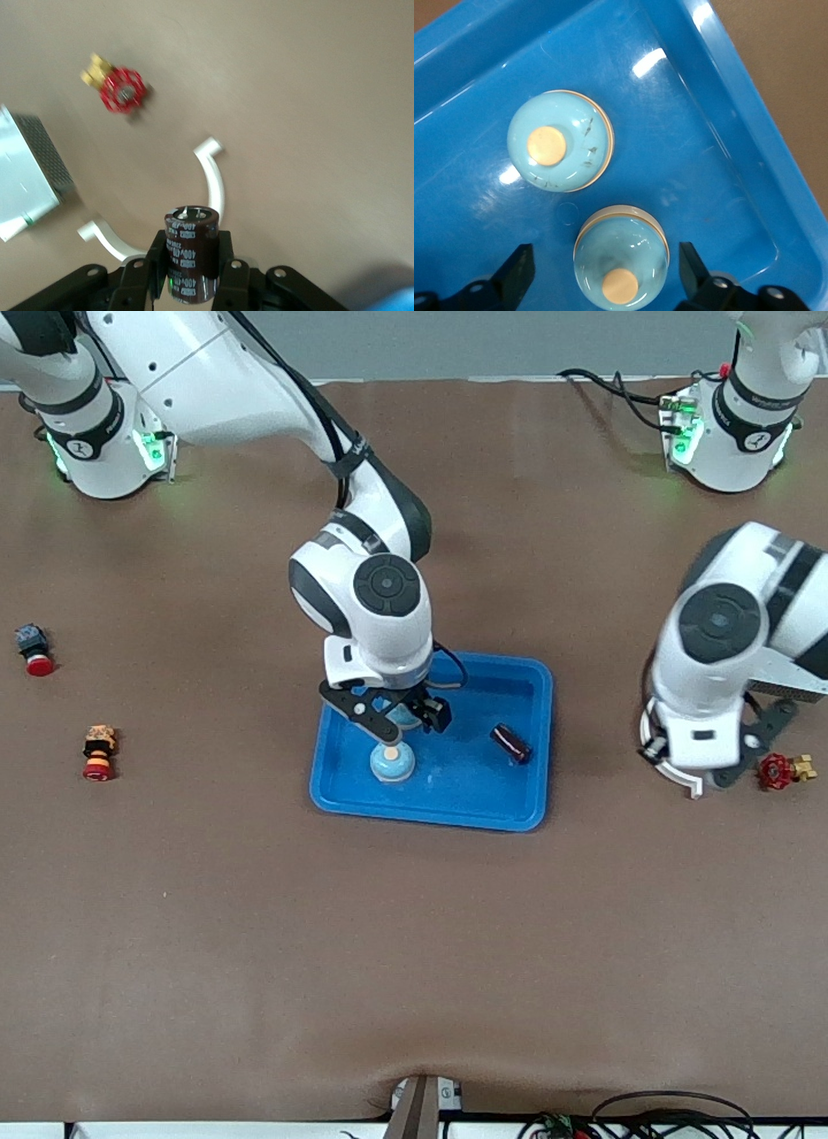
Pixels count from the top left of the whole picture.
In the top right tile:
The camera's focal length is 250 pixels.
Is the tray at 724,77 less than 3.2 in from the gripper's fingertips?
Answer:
no
